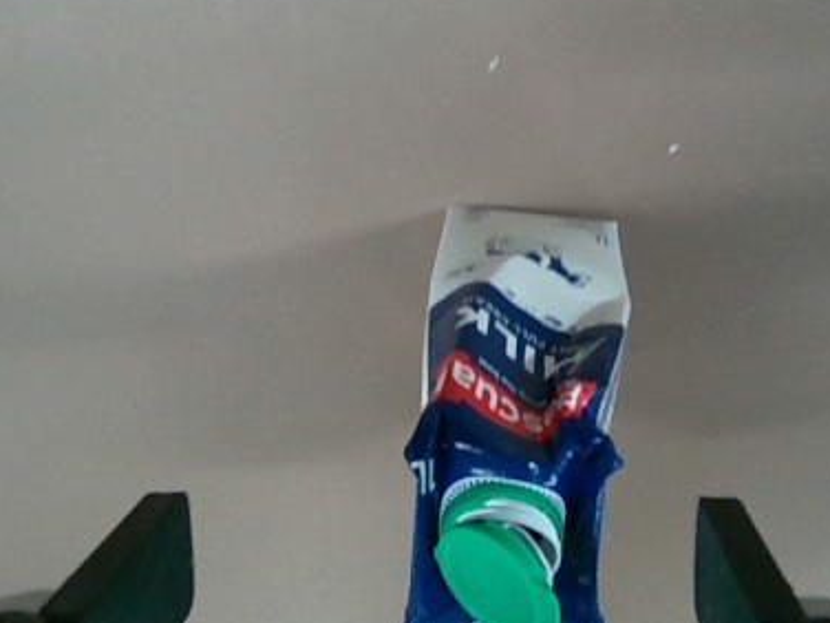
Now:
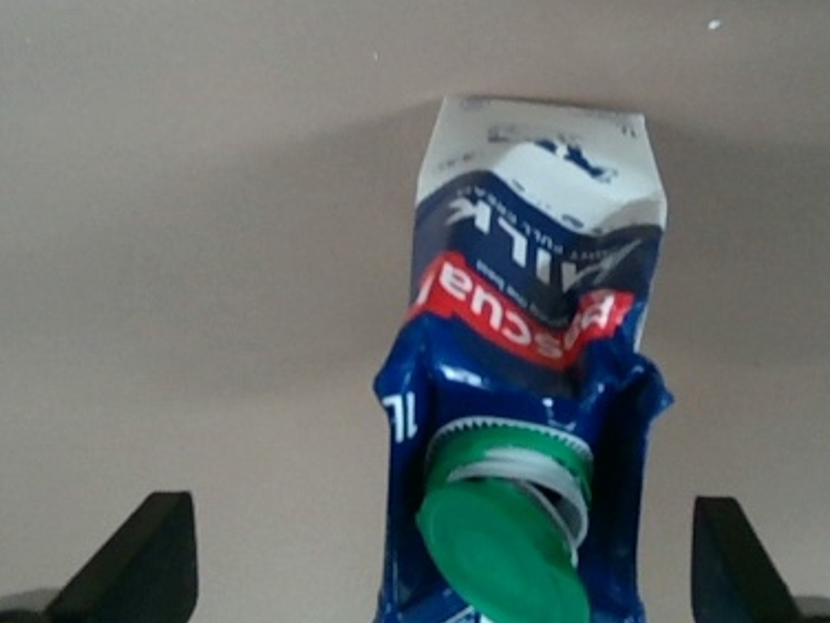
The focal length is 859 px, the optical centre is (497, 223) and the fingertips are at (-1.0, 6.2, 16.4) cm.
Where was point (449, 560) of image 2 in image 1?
[459, 584]
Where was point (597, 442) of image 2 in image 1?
[567, 495]
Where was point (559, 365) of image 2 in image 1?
[540, 437]
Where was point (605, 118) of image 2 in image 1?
[583, 227]
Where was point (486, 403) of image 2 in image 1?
[486, 466]
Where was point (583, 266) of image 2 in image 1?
[561, 358]
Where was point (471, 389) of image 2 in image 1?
[474, 456]
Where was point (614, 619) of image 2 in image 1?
out of view
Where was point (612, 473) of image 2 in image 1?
[578, 519]
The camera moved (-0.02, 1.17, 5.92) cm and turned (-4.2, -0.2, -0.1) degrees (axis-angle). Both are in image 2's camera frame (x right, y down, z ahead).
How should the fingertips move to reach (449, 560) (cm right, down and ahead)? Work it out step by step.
Match in image 1: (459, 584)
Lens distortion: small
Corrected for the turn = (459, 584) rotated by (4.2, 0.2, 0.1) degrees = (462, 512)
Shift in y = 512 − 560 = -48 px
Pixels from centre = 512 − 223 = 289 px
Depth = (focal length × move down − pixels from centre × move ahead) ÷ shift = (859 × 1.17 − 289 × 5.92) ÷ (-48) = (1005.03 − 1710.88) ÷ (-48) = -705.85 ÷ (-48) = 14.7 cm
Right of the camera = (x − centre x) × depth ÷ focal length = (449 − 497) × 14.7 ÷ 859 = -0.8 cm
Down from the camera = (y − centre y) × depth ÷ focal length = (560 − 223) × 14.7 ÷ 859 = 5.8 cm
Offset = (right, down, depth) − fingertips = (-0.8, 5.8, 14.7) − (-1.0, 6.2, 16.4) = (0.2, -0.4, -1.7) cm
Between the fingers? yes
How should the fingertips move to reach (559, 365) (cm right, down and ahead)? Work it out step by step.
Match in image 1: (540, 437)
Lens distortion: small
Corrected for the turn = (540, 437) rotated by (4.2, 0.2, 0.1) degrees = (542, 371)
Shift in x = 542 − 559 = -17 px
Pixels from centre = 542 − 497 = 45 px
Depth = (focal length × move right − pixels from centre × move ahead) ÷ shift = (859 × (-0.02) − 45 × 5.92) ÷ (-17) = (-17.18 − 266.4) ÷ (-17) = -283.58 ÷ (-17) = 16.7 cm
Right of the camera = (x − centre x) × depth ÷ focal length = (559 − 497) × 16.7 ÷ 859 = 1.2 cm
Down from the camera = (y − centre y) × depth ÷ focal length = (365 − 223) × 16.7 ÷ 859 = 2.8 cm
Offset = (right, down, depth) − fingertips = (1.2, 2.8, 16.7) − (-1.0, 6.2, 16.4) = (2.2, -3.4, 0.3) cm
Between the fingers? no
